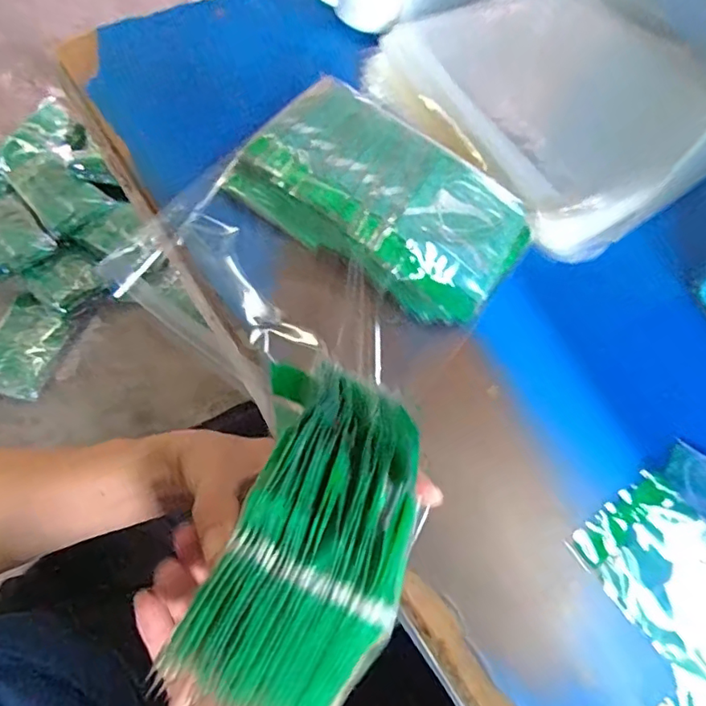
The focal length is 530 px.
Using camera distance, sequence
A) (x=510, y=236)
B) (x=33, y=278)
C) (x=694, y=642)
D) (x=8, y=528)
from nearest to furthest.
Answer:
(x=8, y=528), (x=694, y=642), (x=510, y=236), (x=33, y=278)

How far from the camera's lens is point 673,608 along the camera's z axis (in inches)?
15.56

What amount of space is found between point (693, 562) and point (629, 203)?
0.336 metres

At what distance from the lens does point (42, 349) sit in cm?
114.9

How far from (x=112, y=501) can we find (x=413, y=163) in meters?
0.370

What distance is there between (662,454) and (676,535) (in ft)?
0.220

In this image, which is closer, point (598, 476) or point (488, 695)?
point (488, 695)

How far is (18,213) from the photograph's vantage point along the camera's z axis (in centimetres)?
125.9

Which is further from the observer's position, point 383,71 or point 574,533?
point 383,71

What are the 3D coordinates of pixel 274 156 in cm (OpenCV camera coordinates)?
(-7.0, -17.5, 47.4)

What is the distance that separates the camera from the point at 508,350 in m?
0.466

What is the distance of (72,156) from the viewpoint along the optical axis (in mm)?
1288

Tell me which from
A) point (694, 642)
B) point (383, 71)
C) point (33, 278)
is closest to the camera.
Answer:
point (694, 642)

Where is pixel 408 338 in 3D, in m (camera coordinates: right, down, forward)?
(0.048, -0.012, 0.460)

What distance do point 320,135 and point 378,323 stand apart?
0.185 m

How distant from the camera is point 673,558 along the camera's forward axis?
0.411 meters

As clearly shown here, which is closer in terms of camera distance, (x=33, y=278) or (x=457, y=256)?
(x=457, y=256)

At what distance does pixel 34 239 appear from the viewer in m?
1.211

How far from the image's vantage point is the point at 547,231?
50.8 centimetres

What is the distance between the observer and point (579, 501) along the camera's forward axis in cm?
42.8

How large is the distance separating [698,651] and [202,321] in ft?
1.535

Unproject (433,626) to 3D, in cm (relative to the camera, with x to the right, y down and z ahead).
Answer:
(5.7, 19.5, 37.7)

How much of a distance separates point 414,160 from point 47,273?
1044 millimetres
